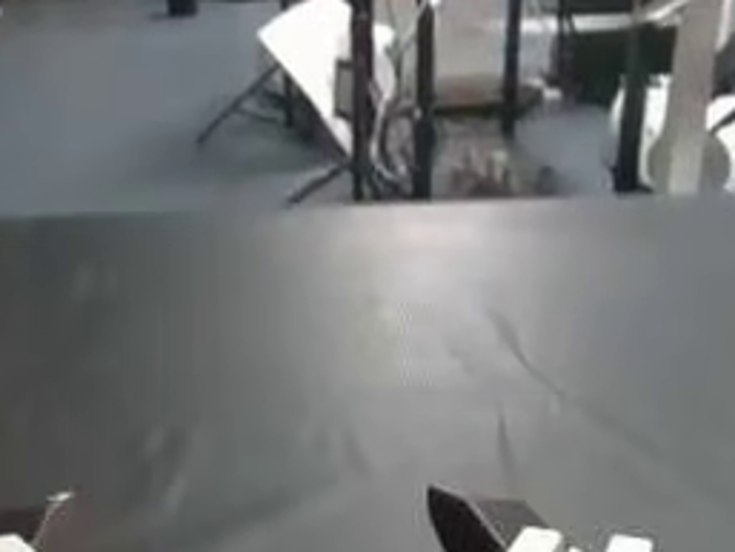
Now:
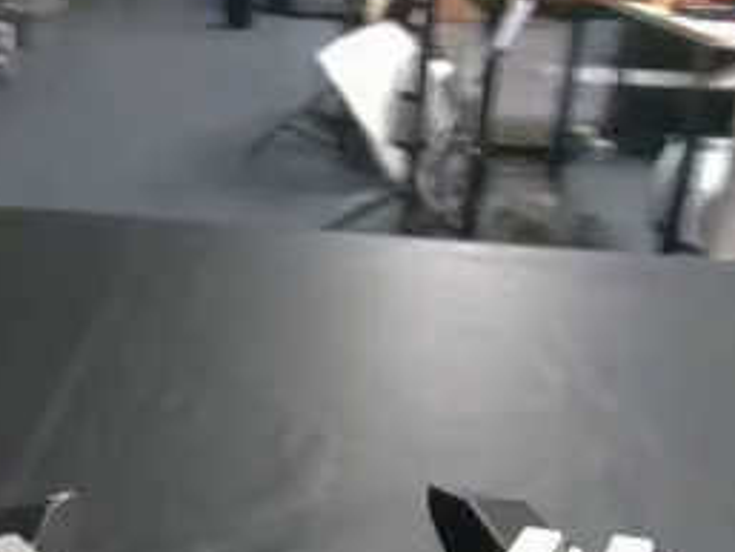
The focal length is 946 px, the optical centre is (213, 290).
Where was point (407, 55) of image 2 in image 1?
[346, 24]
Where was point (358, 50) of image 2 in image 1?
[298, 23]
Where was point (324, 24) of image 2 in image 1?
[267, 3]
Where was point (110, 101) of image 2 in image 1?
[56, 104]
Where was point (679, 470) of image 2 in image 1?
[580, 435]
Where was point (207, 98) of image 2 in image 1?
[154, 90]
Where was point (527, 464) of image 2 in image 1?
[411, 447]
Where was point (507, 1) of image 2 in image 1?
out of view
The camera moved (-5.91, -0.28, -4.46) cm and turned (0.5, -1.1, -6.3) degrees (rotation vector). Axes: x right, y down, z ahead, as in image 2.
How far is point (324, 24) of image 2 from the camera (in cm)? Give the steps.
In image 1: (267, 3)
Lens distortion: small
Corrected for the turn = (267, 3) rotated by (-0.5, 1.1, 6.3) degrees = (316, 20)
Parallax in x = 316 - 324 = -8 px, too small to triangulate
Depth by eye ≈ 587.3 cm
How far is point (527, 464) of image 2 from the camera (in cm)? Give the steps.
In image 1: (411, 447)
Lens distortion: small
Corrected for the turn = (411, 447) rotated by (-0.5, 1.1, 6.3) degrees = (411, 478)
Parallax in x = 411 - 527 = -116 px
Pixels from centre = 411 - 213 = 198 px
Depth = (focal length * move right - pixels from centre * move ahead) / parallax = (946 * (-5.91) - 198 * (-4.46)) / (-116) = (-5590.86 - (-883.08)) / (-116) = -4707.78 / (-116) = 40.6 cm
